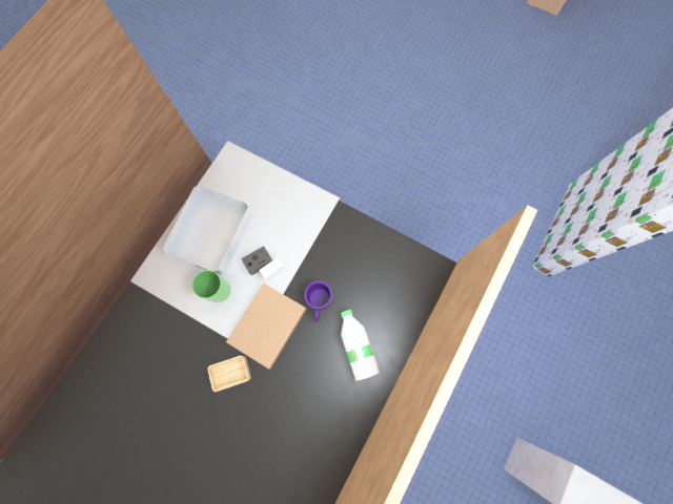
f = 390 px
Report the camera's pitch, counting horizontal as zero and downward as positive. 75 deg
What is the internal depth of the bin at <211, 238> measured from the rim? 6.0 centimeters
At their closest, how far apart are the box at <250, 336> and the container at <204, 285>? 7.3 centimeters
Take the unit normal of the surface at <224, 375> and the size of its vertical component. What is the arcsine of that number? 90 deg
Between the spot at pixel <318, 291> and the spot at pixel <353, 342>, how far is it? 18.8 centimeters
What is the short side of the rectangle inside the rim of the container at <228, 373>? 6.3 centimeters
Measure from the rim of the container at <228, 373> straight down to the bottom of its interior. 2.6 centimeters
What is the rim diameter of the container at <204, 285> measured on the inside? 7.3 centimeters
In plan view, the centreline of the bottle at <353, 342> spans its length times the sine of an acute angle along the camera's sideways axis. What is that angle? 17 deg
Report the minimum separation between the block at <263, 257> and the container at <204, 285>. 6.6 centimeters
